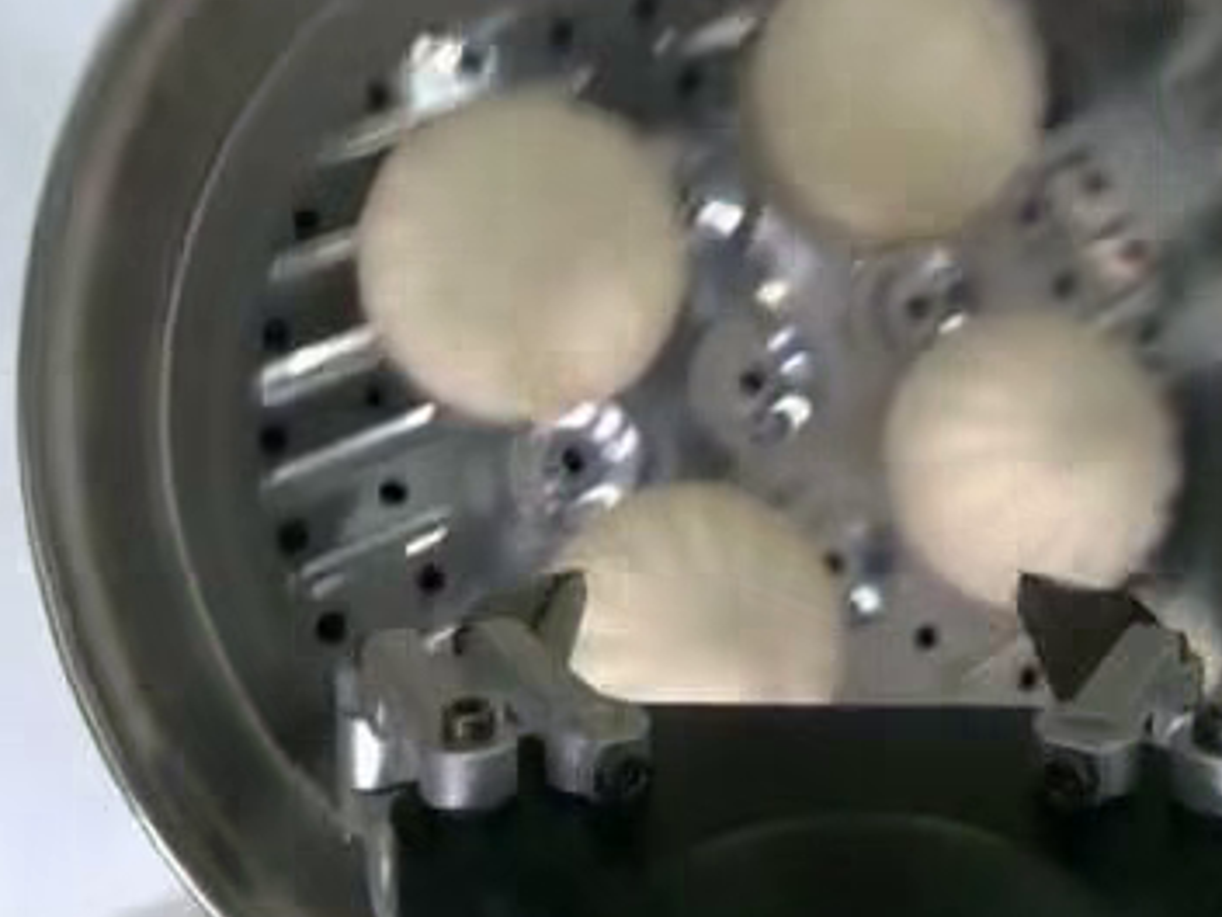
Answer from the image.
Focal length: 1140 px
Operator: The others at (x=519, y=251) and the steamer at (x=116, y=383): distance?
(A) 0.170 m (B) 0.085 m (C) 0.242 m (D) 0.120 m
Robot: (B) 0.085 m
Operator: Looking at the picture, what's the actual width of the others?
(A) 0.043 m (B) 0.074 m
Robot: (B) 0.074 m
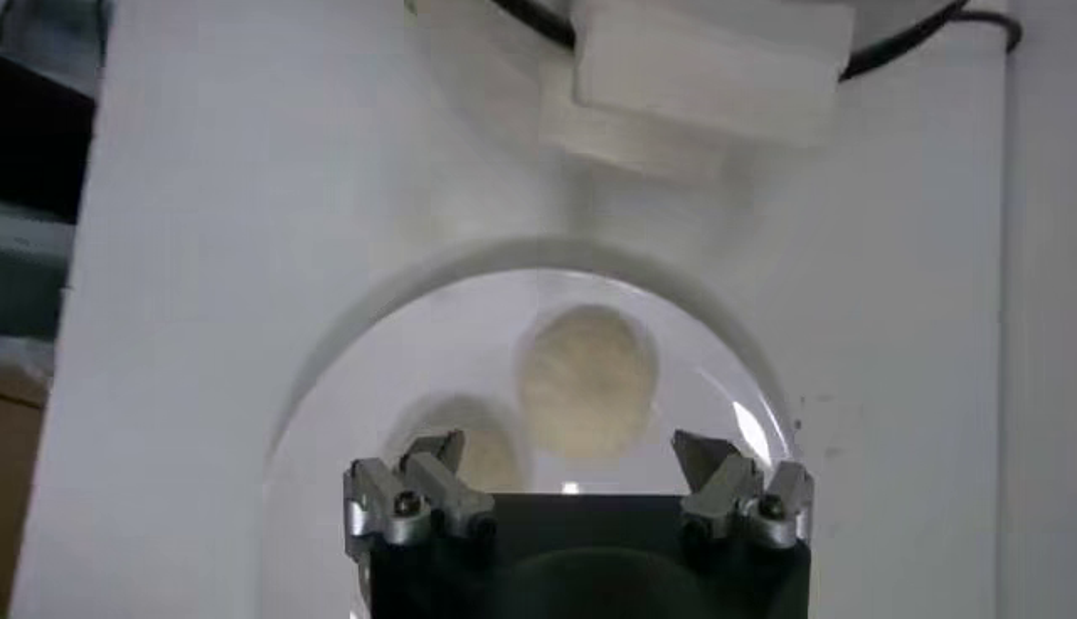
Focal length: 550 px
Operator: Looking at the picture, what's the actual width of the bun?
(A) 0.146 m (B) 0.083 m
Robot: (B) 0.083 m
